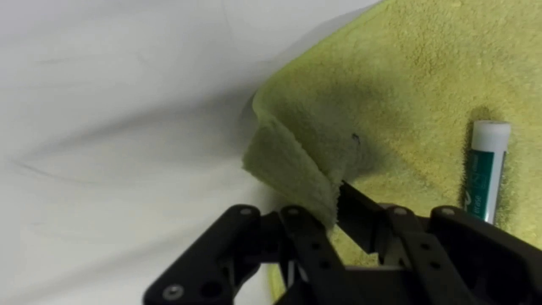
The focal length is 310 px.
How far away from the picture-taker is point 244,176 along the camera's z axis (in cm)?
18.8

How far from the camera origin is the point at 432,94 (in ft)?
0.610

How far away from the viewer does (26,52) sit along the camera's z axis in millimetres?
157

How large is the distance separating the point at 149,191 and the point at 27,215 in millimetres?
69

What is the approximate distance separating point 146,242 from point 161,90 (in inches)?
3.66

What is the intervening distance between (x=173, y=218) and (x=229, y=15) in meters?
0.121

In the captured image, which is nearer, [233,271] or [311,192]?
[233,271]

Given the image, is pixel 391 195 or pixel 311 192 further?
pixel 391 195

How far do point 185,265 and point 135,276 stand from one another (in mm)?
126

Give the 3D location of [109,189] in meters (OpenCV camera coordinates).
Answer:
(-0.095, 0.021, 0.180)

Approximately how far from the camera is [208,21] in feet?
0.539

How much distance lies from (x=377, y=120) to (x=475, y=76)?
0.212 ft

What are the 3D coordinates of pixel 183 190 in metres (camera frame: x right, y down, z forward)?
(-0.054, 0.022, 0.186)

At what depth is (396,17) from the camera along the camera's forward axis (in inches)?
6.83

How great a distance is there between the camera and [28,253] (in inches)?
7.25

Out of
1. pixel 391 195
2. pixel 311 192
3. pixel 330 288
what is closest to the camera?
pixel 330 288

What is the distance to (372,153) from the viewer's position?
18.9 cm

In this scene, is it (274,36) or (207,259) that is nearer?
(207,259)

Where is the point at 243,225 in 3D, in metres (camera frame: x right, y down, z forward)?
(-0.011, 0.026, 0.114)

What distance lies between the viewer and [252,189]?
19.1 cm

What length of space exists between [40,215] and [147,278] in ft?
0.235

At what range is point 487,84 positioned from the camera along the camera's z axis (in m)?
0.189

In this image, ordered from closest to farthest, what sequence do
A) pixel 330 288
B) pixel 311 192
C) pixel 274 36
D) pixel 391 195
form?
pixel 330 288, pixel 311 192, pixel 274 36, pixel 391 195
